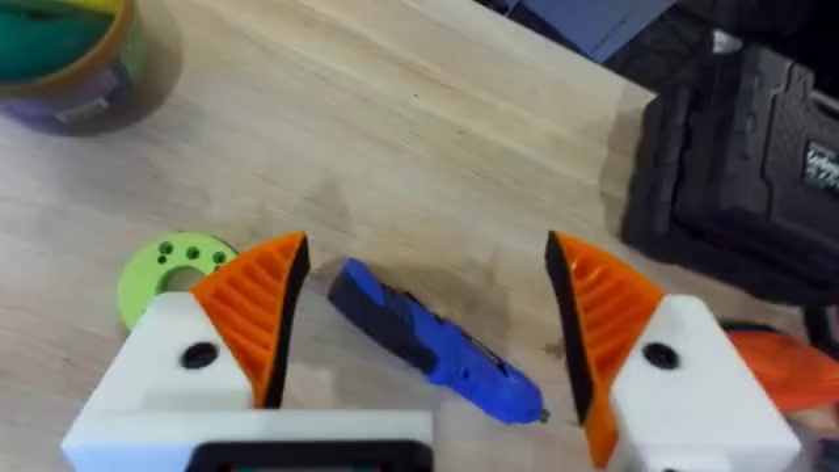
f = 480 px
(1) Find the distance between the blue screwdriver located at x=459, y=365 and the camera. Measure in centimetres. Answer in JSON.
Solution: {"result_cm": 37.3}
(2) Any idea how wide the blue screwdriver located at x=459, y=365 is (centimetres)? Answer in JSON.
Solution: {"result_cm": 4.3}
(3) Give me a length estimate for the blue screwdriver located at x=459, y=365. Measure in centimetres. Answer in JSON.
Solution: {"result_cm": 19.9}
